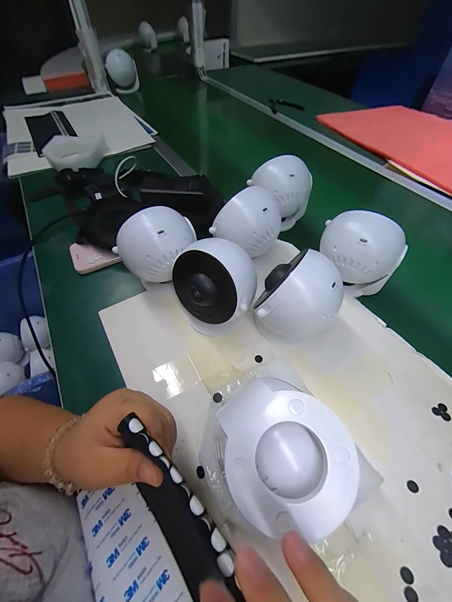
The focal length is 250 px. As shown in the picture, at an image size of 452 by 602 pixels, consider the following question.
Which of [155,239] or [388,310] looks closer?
[155,239]

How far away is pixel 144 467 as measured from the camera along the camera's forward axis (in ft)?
0.537

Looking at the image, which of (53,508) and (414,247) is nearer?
(53,508)

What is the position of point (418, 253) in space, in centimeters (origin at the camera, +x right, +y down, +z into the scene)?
(78.6, -19.6, 103.0)

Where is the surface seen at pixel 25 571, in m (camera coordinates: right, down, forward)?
(-0.140, 0.189, 0.177)

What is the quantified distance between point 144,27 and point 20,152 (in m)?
1.354

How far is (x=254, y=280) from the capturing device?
322 mm

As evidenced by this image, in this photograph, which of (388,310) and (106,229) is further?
(388,310)

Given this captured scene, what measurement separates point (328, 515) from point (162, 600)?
0.487 feet

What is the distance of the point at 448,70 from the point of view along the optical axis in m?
0.794

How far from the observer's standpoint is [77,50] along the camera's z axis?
112.2cm

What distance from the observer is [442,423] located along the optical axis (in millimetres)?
288

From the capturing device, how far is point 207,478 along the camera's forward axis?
22.8 cm

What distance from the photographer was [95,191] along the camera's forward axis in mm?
524

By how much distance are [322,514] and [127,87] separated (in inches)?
57.55

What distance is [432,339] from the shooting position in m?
1.021

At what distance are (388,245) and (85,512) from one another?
17.32 inches

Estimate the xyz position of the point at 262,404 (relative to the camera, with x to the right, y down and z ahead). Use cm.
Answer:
(2.6, 7.3, 17.7)

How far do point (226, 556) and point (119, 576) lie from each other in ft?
0.468

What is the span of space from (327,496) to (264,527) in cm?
4.4

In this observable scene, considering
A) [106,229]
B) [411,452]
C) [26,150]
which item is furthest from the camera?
[26,150]

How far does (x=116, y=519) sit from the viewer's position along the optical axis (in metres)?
0.224

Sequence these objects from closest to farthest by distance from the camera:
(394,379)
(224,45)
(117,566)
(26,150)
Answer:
(117,566) → (394,379) → (26,150) → (224,45)
